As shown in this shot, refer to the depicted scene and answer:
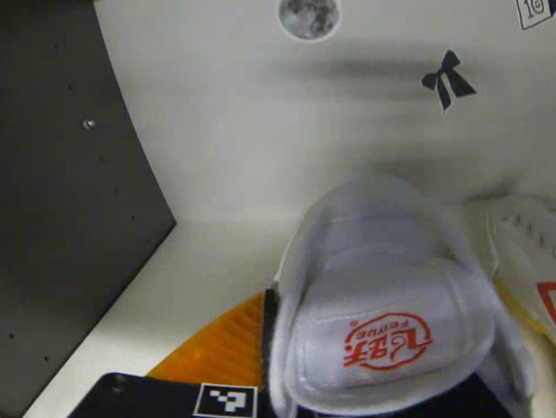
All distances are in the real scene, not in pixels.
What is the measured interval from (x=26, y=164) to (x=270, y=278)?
195 millimetres

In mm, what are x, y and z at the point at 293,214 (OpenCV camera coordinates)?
(14, 6, 333)

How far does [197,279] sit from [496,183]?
11.14 inches

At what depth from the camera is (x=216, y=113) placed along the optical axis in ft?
0.86

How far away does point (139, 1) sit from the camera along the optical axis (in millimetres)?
197

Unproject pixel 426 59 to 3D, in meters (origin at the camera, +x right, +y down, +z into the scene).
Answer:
(0.106, -0.115, 0.215)

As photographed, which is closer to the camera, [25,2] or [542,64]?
[25,2]

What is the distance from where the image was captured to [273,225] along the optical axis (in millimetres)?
339

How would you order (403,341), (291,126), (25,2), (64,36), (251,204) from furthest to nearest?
1. (251,204)
2. (291,126)
3. (64,36)
4. (25,2)
5. (403,341)

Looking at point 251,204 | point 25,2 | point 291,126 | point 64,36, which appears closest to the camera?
point 25,2

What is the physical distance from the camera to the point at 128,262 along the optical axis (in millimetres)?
281

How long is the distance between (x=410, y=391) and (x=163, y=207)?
292 mm

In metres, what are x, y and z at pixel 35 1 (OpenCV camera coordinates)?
(-0.160, -0.135, 0.151)

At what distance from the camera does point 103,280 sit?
9.77 inches

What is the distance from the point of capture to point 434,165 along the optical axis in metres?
0.28

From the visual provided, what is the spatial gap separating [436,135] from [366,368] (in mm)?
221

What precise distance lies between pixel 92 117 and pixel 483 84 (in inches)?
11.71

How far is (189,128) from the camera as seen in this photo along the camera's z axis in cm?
27.3

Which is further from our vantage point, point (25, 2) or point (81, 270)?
point (81, 270)

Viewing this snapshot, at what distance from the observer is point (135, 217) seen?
29.1cm

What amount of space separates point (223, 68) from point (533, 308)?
0.26 meters

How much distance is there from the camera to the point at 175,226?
1.173ft

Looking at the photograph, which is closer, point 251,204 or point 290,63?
point 290,63
